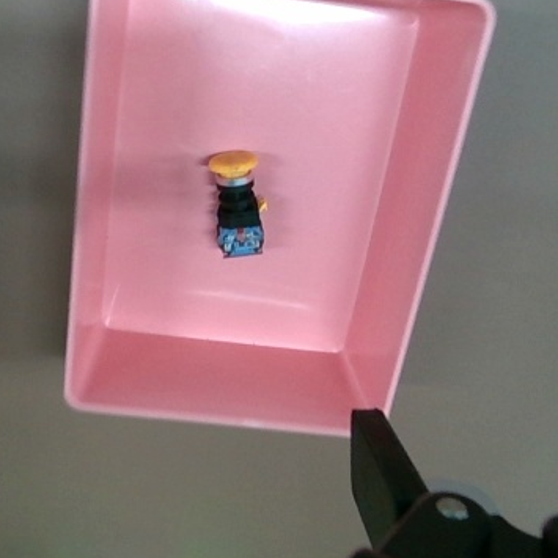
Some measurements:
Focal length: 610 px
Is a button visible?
yes
